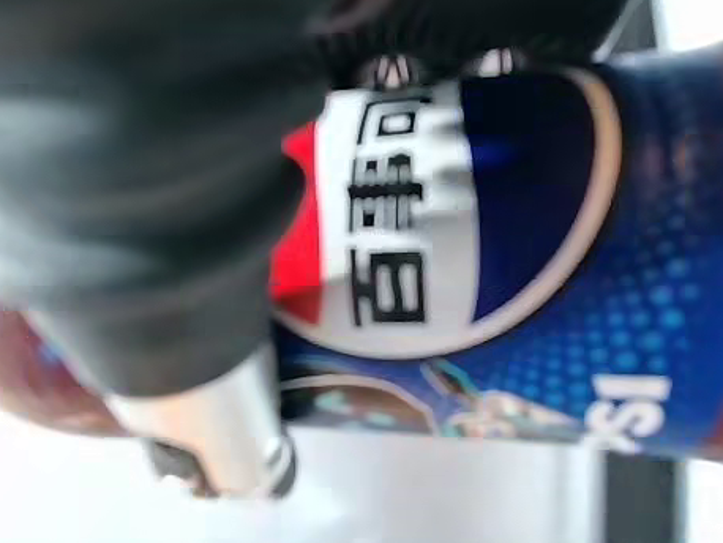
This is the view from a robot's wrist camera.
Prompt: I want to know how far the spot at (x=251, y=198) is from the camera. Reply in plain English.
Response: Around 2.3 inches.

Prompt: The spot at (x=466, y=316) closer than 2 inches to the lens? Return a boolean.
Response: false

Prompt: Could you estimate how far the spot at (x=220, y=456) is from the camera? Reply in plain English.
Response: Roughly 3.0 inches from the viewpoint.

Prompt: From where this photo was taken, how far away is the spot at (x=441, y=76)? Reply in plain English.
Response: Its depth is about 3.5 inches.

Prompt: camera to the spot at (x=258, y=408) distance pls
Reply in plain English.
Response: 3.0 inches.

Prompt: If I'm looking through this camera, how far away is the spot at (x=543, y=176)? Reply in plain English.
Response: 2.9 inches.

